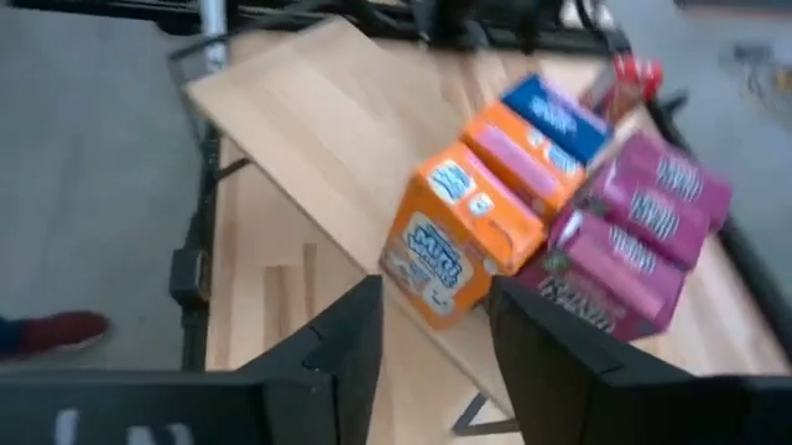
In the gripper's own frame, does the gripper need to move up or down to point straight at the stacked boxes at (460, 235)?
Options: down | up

down

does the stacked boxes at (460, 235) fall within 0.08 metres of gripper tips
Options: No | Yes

No

